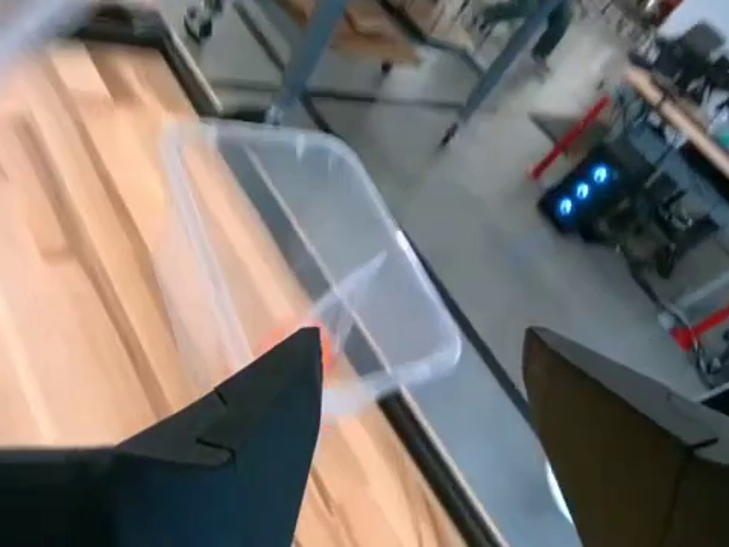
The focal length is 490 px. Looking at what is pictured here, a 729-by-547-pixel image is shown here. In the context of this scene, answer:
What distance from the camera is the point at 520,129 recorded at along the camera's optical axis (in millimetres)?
3155

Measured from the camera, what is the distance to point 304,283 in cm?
56.2

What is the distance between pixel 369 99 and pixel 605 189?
1234 mm

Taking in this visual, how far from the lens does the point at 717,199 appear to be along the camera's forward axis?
2319 millimetres

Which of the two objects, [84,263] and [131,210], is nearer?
[84,263]

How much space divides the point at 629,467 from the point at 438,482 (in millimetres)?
453

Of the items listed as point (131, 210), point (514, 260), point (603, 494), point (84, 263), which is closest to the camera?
point (603, 494)

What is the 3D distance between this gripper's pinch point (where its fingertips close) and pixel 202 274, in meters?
0.242

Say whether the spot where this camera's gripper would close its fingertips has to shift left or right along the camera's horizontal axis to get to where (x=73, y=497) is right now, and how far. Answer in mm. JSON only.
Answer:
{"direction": "left", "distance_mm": 34}

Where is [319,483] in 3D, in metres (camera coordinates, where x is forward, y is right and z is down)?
(0.431, -0.039, 0.183)

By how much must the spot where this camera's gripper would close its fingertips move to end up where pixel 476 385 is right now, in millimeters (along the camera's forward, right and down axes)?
(1504, 353, 348)

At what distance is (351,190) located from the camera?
46.4cm

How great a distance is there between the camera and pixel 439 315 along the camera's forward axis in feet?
1.295

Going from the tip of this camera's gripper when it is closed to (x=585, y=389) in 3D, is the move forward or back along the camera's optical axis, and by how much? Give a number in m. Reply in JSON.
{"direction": "back", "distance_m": 0.030}

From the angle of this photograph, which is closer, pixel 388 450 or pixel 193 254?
pixel 193 254

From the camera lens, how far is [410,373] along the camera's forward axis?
357 mm

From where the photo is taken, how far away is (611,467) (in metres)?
0.073

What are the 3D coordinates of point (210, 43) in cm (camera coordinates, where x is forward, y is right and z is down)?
(212.5, -66.0, -98.7)

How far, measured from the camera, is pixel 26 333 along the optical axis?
1.290 feet

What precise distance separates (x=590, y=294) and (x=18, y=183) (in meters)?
2.342

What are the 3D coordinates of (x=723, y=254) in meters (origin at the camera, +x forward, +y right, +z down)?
(2.560, 1.921, -0.102)

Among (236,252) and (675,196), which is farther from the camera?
(675,196)

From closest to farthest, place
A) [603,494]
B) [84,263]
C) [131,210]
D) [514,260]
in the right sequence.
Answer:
[603,494] < [84,263] < [131,210] < [514,260]

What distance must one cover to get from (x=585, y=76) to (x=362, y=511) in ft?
13.098

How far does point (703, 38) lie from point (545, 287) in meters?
1.936

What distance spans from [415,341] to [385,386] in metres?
0.088

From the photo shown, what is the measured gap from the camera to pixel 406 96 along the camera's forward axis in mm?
2640
